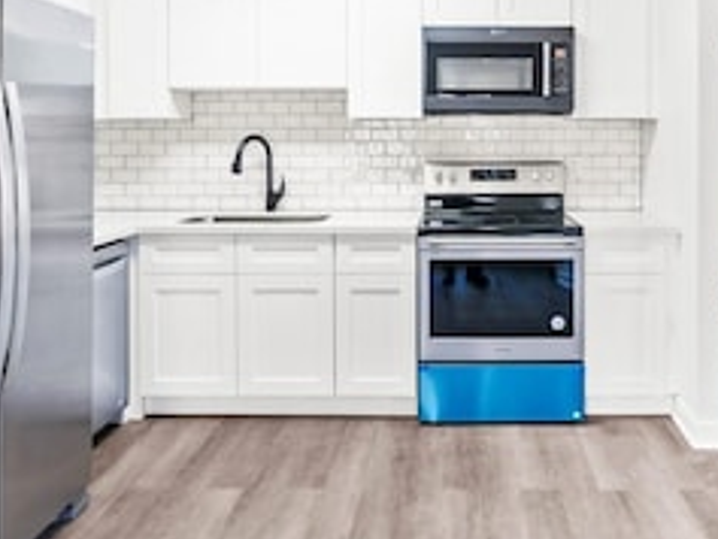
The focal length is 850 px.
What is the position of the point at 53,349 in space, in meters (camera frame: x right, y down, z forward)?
(-0.96, 0.23, 2.95)

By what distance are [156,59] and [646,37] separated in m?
2.46

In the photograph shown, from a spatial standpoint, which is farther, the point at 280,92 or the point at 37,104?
the point at 280,92

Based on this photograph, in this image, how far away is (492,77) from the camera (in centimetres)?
398

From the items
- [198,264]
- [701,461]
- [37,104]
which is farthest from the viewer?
[198,264]

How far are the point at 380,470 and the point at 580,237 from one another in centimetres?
134

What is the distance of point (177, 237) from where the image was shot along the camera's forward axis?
4.14 meters

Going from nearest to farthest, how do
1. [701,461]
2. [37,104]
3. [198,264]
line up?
[37,104] → [701,461] → [198,264]

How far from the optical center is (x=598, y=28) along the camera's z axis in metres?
3.95

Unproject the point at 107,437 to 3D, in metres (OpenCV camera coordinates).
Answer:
(-1.08, 0.71, 4.10)

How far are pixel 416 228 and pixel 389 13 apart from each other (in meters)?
1.08

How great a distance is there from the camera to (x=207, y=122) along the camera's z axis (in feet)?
15.3

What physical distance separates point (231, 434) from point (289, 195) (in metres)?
1.28

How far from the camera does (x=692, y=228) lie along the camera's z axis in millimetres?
3566

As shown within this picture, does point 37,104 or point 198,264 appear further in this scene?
point 198,264

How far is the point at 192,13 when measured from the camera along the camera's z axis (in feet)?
13.9

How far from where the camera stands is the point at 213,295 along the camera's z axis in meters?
4.16

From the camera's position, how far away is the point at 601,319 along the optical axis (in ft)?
12.9

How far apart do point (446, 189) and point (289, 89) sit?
3.20 ft

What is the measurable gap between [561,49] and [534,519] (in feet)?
6.95

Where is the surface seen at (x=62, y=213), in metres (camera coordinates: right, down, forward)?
(-0.95, -0.20, 2.92)

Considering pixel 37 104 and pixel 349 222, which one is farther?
pixel 349 222

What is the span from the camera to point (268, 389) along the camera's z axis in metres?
4.18
